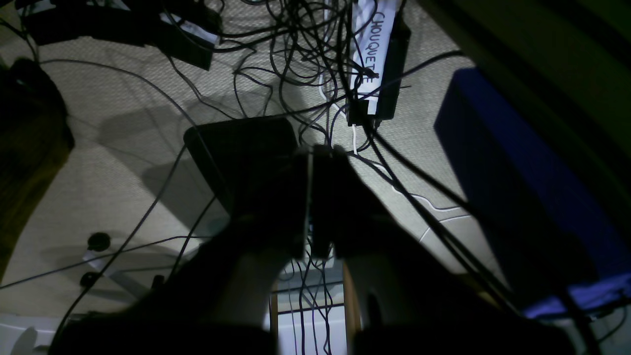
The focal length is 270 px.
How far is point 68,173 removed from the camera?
0.519 meters

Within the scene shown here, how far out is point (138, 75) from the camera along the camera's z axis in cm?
38.3
